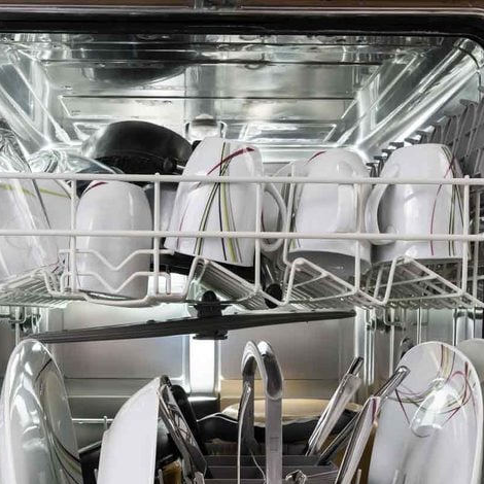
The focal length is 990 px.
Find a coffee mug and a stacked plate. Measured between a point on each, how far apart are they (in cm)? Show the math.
Coffee mug: at (332, 213), depth ≈ 81.5 cm
Stacked plate: at (452, 478), depth ≈ 82.9 cm
Difference across the image ≈ 24.3 cm
Depth difference = 82.9 - 81.5 = 1.4 cm
Straight-line distance = √(difference across the image² + depth difference²) = √(24.3² + 1.4²) = 24.3 cm
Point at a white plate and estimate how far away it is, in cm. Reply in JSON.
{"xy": [39, 473], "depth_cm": 85.2}
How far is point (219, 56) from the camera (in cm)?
95.9
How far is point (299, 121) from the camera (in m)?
1.12
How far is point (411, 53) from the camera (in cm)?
95.2
